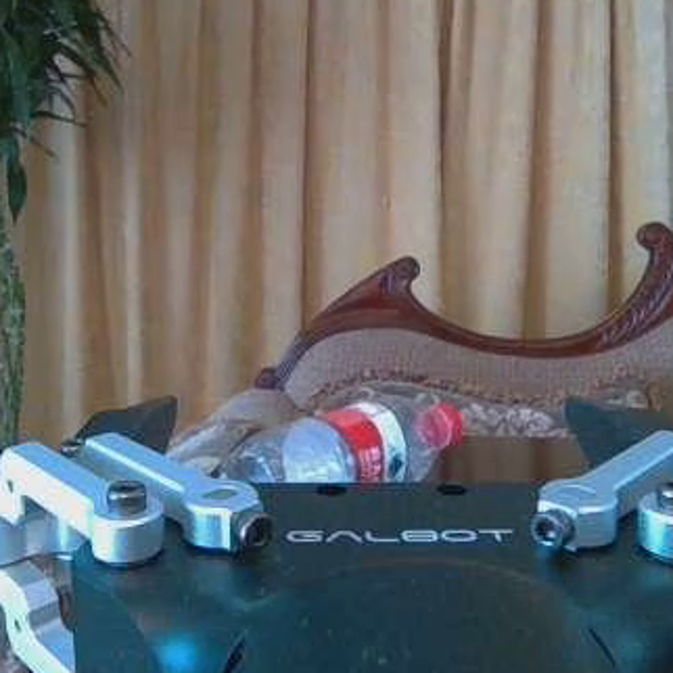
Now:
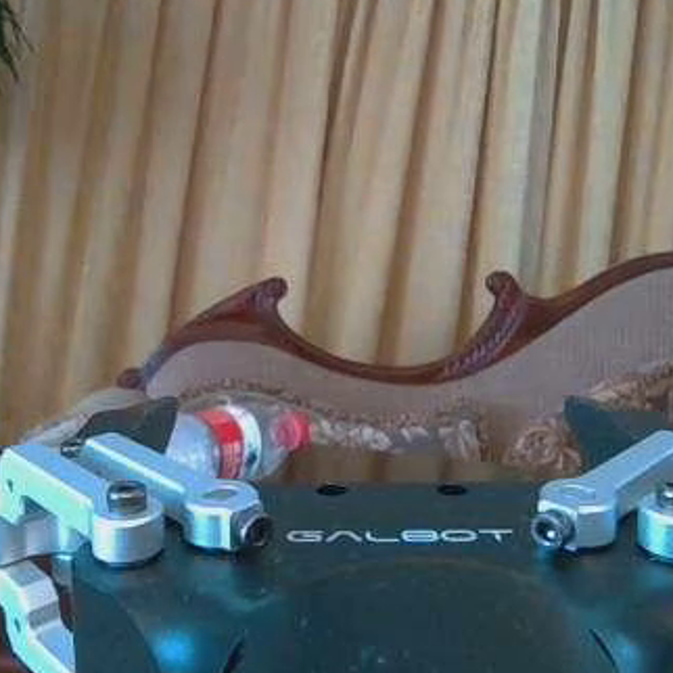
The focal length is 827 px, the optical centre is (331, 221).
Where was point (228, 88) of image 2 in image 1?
[333, 68]
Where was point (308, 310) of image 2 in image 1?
[445, 288]
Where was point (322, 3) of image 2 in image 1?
out of view
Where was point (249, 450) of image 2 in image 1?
[392, 451]
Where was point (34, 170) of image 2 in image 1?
[150, 178]
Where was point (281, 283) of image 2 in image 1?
[412, 262]
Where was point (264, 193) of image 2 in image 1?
[383, 172]
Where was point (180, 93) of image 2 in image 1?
[285, 80]
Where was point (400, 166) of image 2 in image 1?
[525, 124]
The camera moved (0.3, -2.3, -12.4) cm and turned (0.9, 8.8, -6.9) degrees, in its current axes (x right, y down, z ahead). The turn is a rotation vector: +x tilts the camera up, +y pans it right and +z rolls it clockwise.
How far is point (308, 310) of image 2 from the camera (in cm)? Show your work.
In image 1: (445, 288)
Lens distortion: small
Without the rotation = (445, 288) rotated by (-0.9, -8.8, 6.9) degrees = (308, 306)
Parallax in y = 306 - 310 = -4 px, too small to triangulate
Estimated depth ~ 252.6 cm
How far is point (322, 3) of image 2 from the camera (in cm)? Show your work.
In image 1: out of view, so can't triangulate
Estimated depth ~ 252.1 cm
